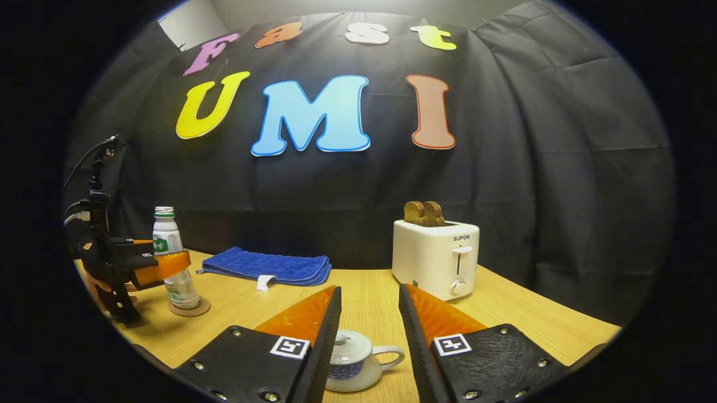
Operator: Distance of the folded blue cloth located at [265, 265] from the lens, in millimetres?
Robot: approximately 482 mm
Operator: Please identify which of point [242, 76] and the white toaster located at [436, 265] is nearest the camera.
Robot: the white toaster located at [436, 265]
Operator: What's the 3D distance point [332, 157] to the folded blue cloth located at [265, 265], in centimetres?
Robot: approximately 37.9 cm
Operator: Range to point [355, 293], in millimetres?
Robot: approximately 391 mm
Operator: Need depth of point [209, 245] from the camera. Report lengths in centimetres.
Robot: approximately 55.3 cm
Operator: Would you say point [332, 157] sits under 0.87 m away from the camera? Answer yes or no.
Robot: yes
